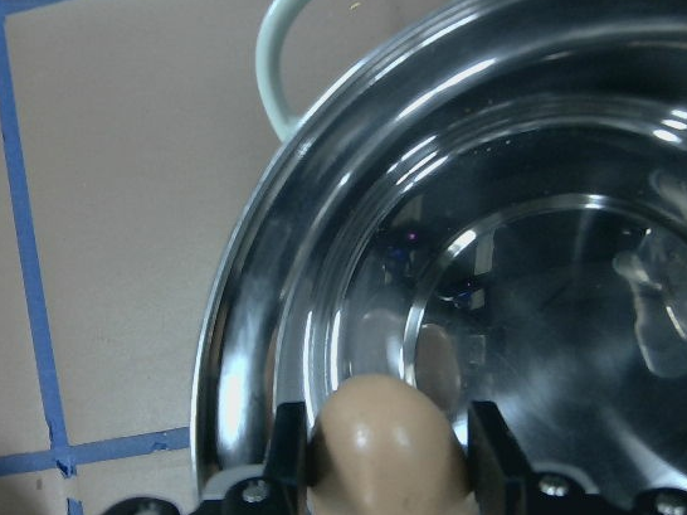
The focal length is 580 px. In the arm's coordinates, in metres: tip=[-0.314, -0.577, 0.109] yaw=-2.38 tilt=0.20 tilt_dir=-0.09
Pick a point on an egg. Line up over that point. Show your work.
Egg: pixel (385, 453)
Going straight down, the gripper lands at: (391, 407)
Gap right in the picture ≈ -0.002 m
Gap up in the picture ≈ -0.012 m
Picture right, in the arm's axes = (cos(yaw), sin(yaw)) = (cos(-2.38), sin(-2.38)) = (-0.724, -0.690)
Picture up, in the arm's axes = (-sin(yaw), cos(yaw)) = (0.690, -0.724)
Move = gap right * picture right + gap up * picture up = -0.002 * (-0.724, -0.690) + (-0.012) * (0.690, -0.724) = (-0.007, 0.010) m
Goal = tip + move = (-0.314, -0.577) + (-0.007, 0.010) = (-0.321, -0.567) m
Length of the move = sqrt((-0.007)^2 + 0.010^2) = 0.012 m
Lined up already (within 0.02 m)? 0.012 < 0.02, so yes
